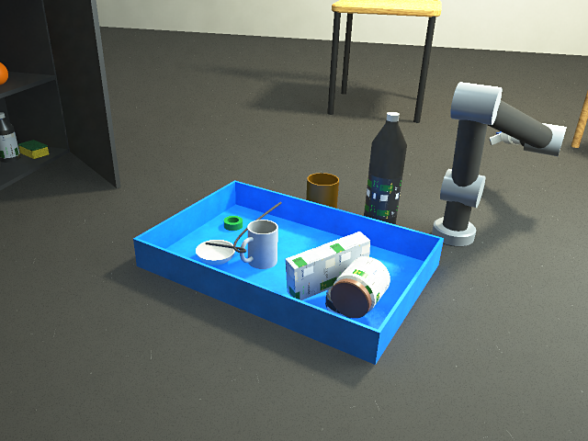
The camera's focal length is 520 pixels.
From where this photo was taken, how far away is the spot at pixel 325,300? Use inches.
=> 43.2
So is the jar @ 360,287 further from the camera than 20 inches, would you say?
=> Yep.
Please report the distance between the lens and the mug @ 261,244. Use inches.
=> 46.8
